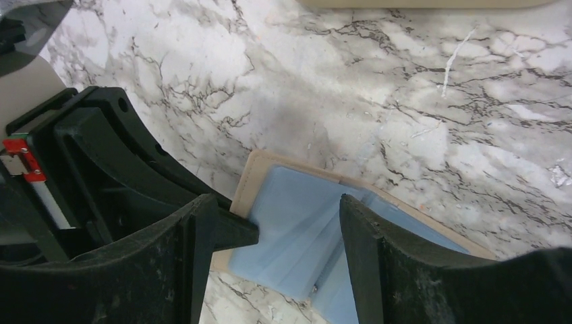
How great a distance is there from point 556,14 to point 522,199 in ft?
0.321

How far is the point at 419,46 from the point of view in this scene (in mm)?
180

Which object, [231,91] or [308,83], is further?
[231,91]

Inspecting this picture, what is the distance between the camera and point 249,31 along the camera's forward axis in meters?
0.236

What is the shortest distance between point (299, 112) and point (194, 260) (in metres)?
0.138

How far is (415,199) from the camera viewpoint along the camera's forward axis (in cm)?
18.4

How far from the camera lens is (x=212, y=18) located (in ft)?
0.832

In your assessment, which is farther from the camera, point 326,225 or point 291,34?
point 291,34

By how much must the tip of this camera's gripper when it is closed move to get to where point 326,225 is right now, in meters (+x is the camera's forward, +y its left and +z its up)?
(0.039, -0.030, -0.021)

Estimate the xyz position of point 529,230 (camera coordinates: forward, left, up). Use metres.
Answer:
(0.158, -0.132, -0.036)

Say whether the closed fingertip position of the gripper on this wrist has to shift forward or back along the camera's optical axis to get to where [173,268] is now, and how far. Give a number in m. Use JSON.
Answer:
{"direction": "back", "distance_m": 0.057}

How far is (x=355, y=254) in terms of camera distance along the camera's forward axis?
114 mm

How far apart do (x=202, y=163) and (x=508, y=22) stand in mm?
236

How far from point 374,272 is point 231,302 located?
202mm

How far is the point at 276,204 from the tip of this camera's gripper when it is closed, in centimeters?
3.3

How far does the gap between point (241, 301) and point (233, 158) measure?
0.122 meters

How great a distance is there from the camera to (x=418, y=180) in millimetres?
183

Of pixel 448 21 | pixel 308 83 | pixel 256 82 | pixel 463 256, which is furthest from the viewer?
pixel 256 82

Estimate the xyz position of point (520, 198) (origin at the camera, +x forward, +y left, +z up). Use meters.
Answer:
(0.160, -0.128, -0.019)

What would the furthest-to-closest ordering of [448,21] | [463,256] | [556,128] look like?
[448,21], [556,128], [463,256]

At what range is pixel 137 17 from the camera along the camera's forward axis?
0.297 meters

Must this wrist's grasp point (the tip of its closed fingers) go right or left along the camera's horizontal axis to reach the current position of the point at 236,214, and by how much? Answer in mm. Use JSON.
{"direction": "left", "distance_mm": 27}

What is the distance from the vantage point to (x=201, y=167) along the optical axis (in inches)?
10.39

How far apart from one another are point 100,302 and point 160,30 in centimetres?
28.8

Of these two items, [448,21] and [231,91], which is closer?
[448,21]

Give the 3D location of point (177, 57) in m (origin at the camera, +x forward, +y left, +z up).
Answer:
(0.274, 0.104, 0.100)

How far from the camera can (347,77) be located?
20.1cm
